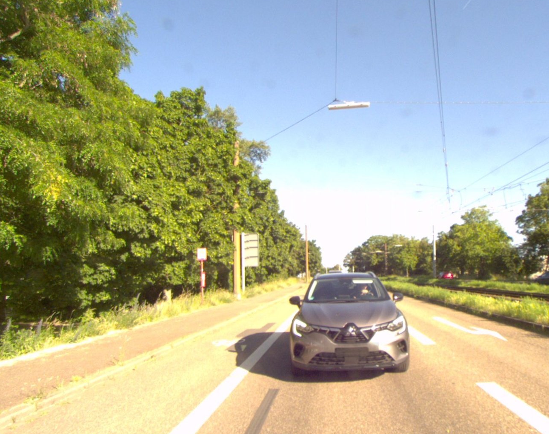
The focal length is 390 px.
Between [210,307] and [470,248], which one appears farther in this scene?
[470,248]

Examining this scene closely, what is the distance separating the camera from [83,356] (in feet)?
29.3

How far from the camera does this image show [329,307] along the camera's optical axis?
730 centimetres

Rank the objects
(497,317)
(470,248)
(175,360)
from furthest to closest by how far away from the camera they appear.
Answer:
1. (470,248)
2. (497,317)
3. (175,360)

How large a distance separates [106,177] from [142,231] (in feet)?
15.4

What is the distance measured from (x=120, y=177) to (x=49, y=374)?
3.86 metres

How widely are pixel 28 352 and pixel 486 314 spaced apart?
12.6 metres

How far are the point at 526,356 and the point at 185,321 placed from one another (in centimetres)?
1177

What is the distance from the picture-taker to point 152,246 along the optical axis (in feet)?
41.9

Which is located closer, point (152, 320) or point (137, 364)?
point (137, 364)

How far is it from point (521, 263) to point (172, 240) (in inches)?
2356

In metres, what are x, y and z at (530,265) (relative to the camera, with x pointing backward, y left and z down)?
(-48.96, -35.93, 6.44)

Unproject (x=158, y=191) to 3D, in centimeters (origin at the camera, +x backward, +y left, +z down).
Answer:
(-1417, 375, -76)

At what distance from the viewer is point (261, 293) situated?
33522 millimetres

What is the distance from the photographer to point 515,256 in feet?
182

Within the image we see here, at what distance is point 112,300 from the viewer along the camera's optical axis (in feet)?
46.7

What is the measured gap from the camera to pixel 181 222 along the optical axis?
14108 millimetres

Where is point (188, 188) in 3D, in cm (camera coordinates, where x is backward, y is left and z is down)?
(-1535, 302, -93)

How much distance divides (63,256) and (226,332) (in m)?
4.83

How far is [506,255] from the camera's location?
58.9m

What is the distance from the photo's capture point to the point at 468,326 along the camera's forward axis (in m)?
10.3

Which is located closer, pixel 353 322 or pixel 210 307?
pixel 353 322

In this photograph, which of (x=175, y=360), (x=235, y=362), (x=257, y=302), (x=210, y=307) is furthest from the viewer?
(x=257, y=302)
